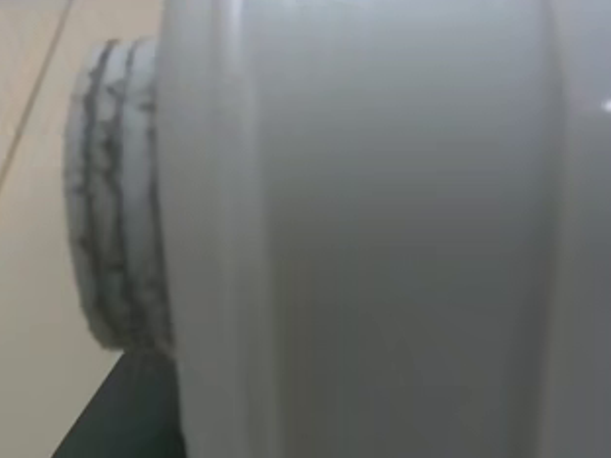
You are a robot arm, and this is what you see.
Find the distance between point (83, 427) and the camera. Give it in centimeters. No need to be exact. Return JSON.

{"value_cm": 7}

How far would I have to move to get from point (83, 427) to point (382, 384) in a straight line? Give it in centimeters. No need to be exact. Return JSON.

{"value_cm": 3}

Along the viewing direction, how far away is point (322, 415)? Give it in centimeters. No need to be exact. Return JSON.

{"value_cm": 6}

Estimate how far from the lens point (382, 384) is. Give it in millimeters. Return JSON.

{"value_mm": 62}

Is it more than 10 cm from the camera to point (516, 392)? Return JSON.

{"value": false}

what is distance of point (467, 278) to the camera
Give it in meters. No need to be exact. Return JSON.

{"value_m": 0.06}

